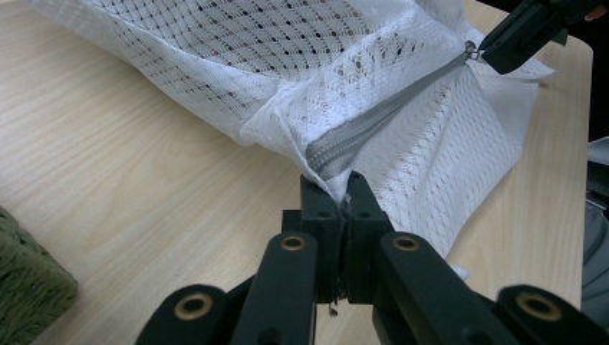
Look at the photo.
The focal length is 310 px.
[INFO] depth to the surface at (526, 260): 19.5 cm.
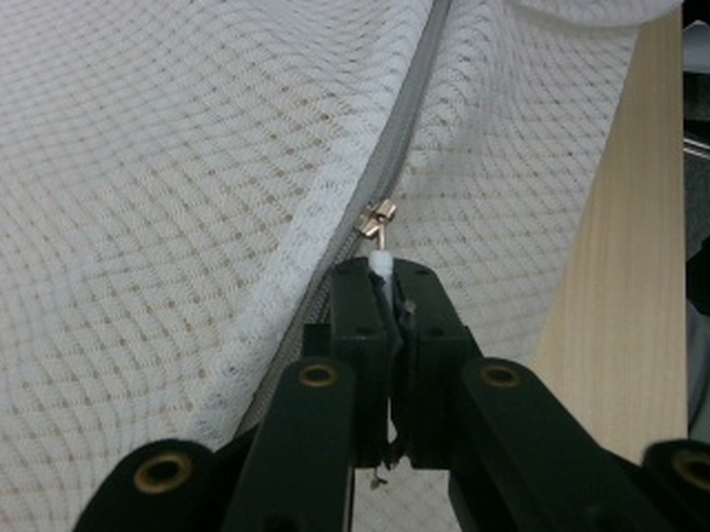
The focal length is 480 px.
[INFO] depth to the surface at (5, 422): 12.2 cm.
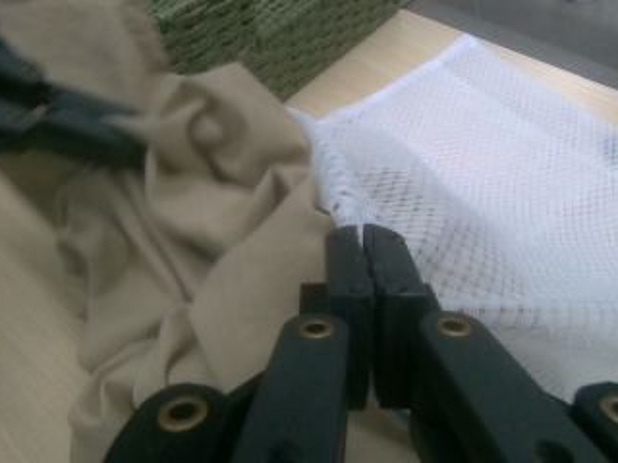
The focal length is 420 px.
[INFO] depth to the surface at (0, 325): 27.0 cm.
